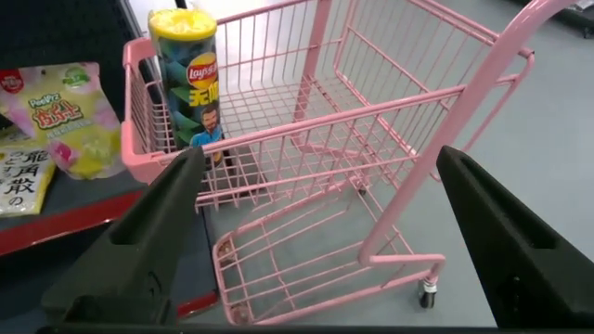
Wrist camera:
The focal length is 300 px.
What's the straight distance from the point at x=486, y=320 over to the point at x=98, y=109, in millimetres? 1128 millimetres.
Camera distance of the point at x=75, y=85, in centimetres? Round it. 49 centimetres.
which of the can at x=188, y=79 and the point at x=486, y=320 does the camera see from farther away The point at x=486, y=320.
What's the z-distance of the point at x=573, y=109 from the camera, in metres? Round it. 1.55 metres.
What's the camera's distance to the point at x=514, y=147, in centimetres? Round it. 137 centimetres.
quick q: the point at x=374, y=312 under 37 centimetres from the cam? No.
